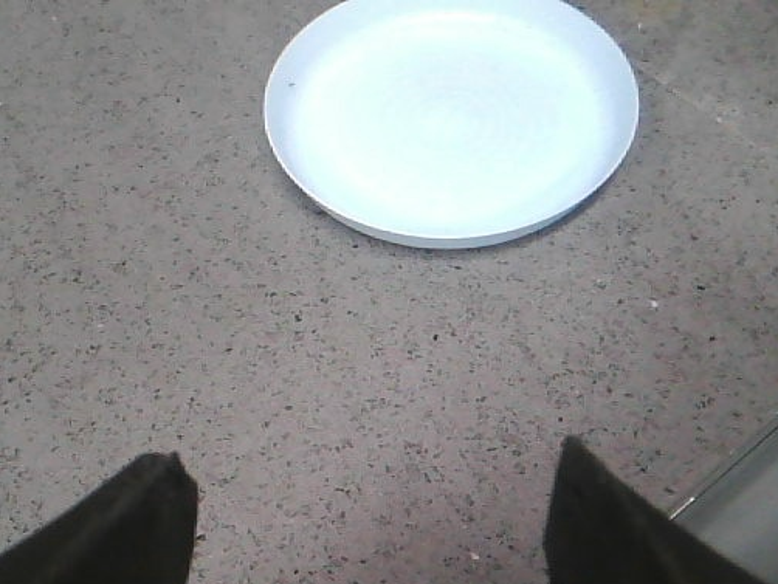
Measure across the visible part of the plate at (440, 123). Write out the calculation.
Actual span ≈ 17.9 cm
Edges: (265, 123), (636, 123)
Apparent span = 636 − 265 = 371 px
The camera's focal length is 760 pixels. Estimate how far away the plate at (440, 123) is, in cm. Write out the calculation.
Depth = focal length × actual span ÷ apparent span = 760 × 17.9 ÷ 371 = 36.7 cm
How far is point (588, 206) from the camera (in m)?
0.360
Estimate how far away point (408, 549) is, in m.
0.280
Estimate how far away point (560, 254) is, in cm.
34.6
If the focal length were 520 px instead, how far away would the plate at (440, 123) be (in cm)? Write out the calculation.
Depth = focal length × actual span ÷ apparent span = 520 × 17.9 ÷ 371 = 25.1 cm
